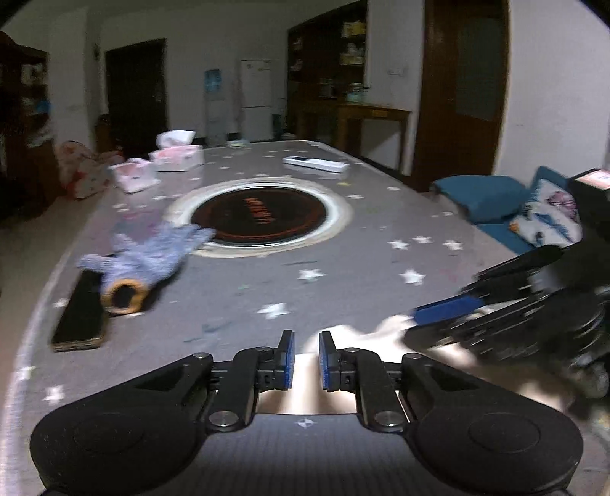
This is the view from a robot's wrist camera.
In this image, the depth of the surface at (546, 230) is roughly 103.0 cm.
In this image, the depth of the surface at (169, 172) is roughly 66.7 cm.
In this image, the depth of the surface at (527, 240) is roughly 107.1 cm.
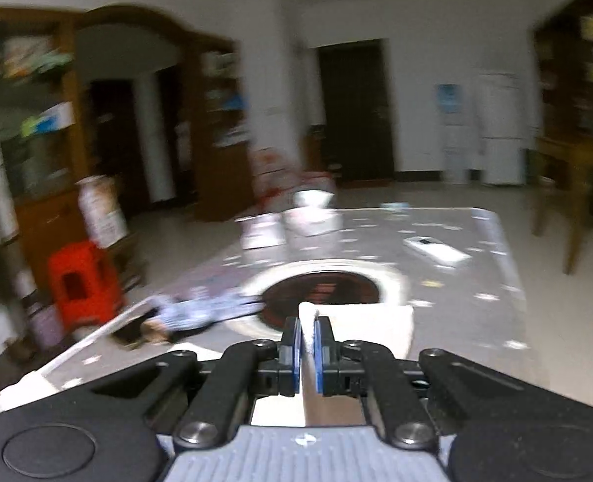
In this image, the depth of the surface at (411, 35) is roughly 412.6 cm.
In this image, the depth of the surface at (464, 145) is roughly 434.8 cm.
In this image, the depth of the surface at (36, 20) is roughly 165.9 cm.
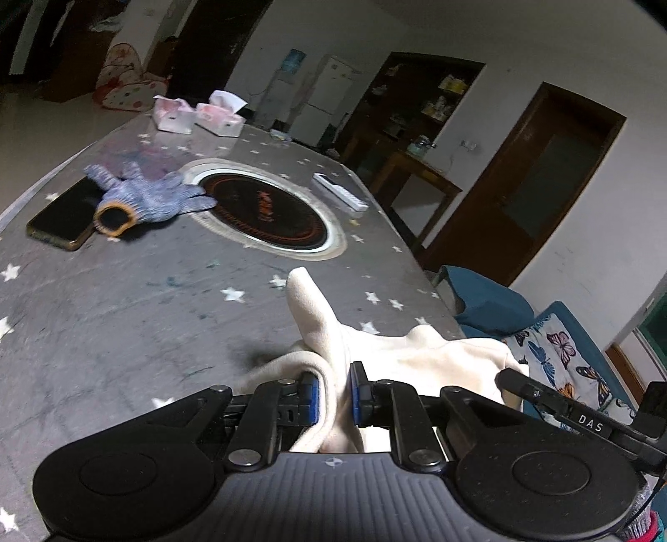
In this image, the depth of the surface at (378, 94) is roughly 398.9 cm.
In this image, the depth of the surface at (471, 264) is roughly 229.3 cm.
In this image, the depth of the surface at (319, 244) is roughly 49.2 cm.
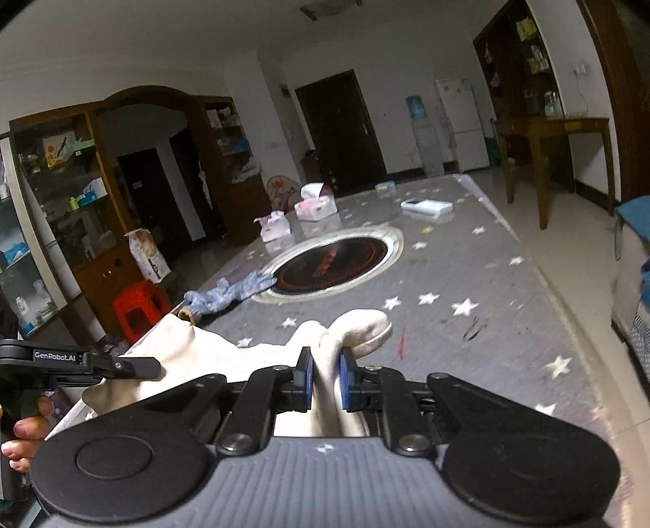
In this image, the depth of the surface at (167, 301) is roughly 210.5 cm.
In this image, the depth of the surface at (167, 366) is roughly 23.8 cm.
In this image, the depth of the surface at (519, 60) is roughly 224.8 cm.
